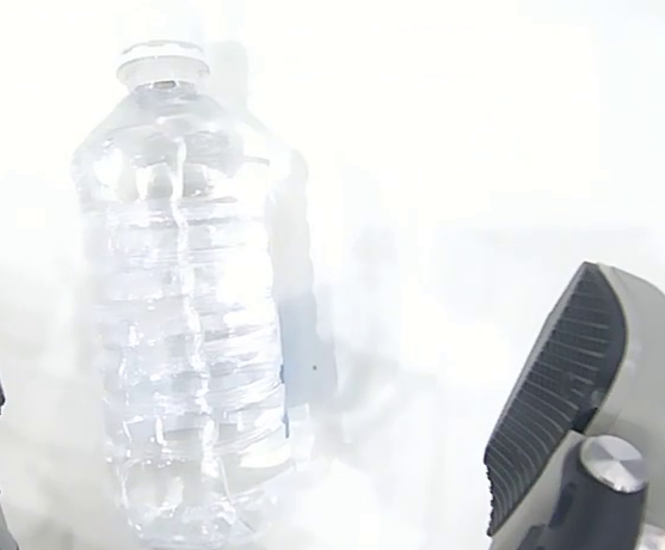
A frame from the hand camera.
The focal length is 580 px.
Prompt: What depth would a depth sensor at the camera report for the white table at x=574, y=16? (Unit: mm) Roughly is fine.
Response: 200 millimetres

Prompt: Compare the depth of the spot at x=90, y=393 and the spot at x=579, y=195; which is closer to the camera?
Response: The spot at x=579, y=195

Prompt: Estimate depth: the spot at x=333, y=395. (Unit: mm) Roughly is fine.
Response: 229 millimetres

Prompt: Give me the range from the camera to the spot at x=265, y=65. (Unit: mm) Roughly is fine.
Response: 217 millimetres

